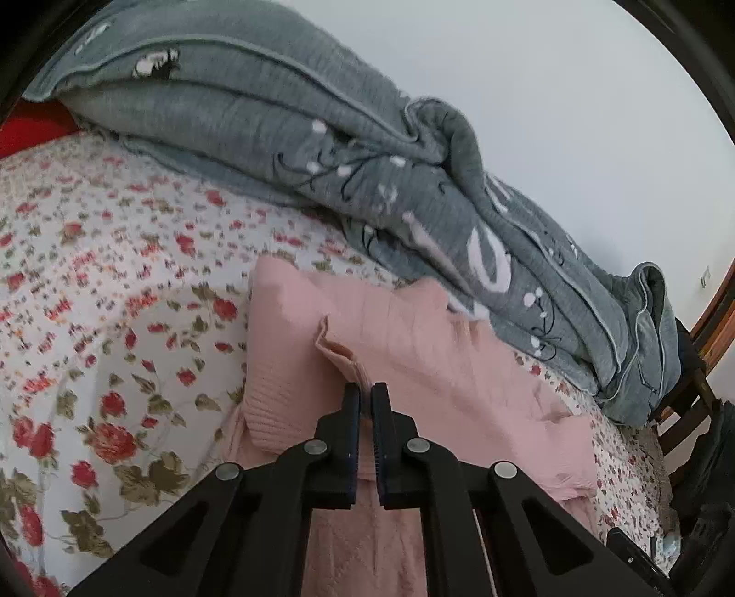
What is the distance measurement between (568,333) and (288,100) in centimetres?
52.1

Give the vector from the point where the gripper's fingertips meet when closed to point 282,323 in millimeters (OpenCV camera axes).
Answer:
(-43, -33, 16)

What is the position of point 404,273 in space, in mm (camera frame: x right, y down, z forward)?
(52, -58, 349)

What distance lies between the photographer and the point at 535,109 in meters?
0.443

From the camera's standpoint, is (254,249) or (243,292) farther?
(254,249)

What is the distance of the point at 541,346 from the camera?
0.392 m

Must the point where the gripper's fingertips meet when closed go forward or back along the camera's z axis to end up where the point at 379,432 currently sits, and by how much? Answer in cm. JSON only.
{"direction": "back", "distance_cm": 4.3}

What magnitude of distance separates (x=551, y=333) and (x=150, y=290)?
0.504 m

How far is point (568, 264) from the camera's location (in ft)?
1.279

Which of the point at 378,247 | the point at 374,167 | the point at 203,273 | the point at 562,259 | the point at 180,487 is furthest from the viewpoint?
the point at 562,259

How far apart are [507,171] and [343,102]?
1.568 ft

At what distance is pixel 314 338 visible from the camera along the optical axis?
14.7 cm

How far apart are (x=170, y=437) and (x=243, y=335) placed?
88 mm

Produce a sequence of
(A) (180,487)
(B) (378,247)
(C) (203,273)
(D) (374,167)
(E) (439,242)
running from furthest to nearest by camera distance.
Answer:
(B) (378,247) > (E) (439,242) > (D) (374,167) > (C) (203,273) > (A) (180,487)

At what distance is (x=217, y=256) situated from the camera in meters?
0.215

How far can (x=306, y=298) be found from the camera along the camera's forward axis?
0.554ft

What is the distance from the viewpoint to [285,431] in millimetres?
113

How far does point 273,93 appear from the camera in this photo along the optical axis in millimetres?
225

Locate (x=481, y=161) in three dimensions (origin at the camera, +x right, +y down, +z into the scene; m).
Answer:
(0.162, -0.217, 0.321)

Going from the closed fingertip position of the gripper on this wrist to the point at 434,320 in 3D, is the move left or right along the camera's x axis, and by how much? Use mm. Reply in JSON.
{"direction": "right", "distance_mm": 74}

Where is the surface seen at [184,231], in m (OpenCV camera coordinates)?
(-0.165, -0.082, 0.215)

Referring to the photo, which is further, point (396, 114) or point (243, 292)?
point (396, 114)

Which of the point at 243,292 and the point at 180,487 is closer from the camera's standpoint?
the point at 180,487

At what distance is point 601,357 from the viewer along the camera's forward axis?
39.2 centimetres

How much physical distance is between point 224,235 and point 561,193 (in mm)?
763

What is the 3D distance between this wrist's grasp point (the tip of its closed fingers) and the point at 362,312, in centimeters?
12.1

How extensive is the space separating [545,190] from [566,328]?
1.347 feet
